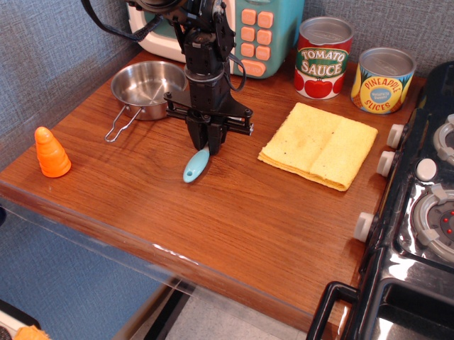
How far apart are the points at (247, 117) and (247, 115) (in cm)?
0.2
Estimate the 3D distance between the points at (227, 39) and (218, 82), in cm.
4.6
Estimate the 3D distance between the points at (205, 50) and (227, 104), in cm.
7.5
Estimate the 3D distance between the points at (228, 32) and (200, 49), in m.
0.032
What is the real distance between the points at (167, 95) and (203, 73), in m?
0.070
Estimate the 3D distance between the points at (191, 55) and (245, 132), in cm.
10.2
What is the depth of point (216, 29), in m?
0.380
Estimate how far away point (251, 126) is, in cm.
46.4
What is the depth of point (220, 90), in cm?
44.8
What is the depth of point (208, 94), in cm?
43.7
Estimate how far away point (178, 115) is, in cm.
48.4
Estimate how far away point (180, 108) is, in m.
0.486
